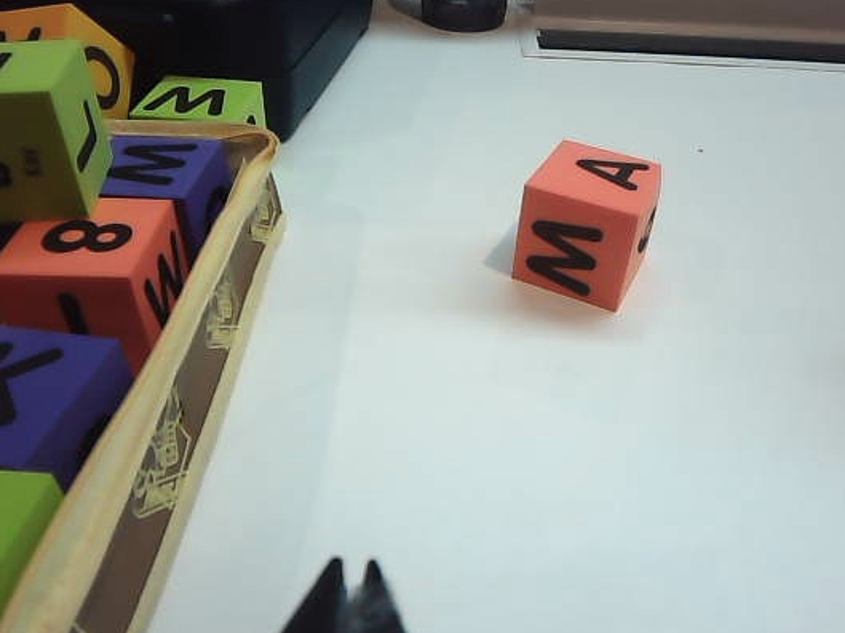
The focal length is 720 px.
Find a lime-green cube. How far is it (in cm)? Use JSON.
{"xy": [8, 128], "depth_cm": 25.1}
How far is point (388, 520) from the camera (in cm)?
23.5
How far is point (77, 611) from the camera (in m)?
0.163
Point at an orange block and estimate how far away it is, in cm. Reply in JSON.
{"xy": [588, 224], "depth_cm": 30.5}
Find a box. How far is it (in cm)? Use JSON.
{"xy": [187, 394], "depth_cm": 24.1}
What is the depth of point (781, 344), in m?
0.310
